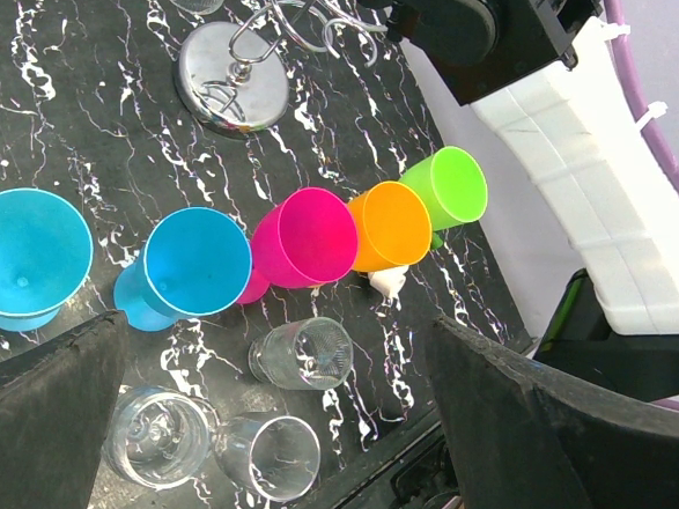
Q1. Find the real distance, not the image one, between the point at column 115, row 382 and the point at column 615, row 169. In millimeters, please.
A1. Roughly 260 mm

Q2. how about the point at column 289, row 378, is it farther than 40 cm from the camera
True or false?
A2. True

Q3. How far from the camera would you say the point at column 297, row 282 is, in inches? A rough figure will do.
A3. Roughly 17 in

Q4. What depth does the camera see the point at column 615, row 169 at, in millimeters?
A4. Roughly 273 mm

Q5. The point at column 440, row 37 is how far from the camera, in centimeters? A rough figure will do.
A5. Roughly 25 cm

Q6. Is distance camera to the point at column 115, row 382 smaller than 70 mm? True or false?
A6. False

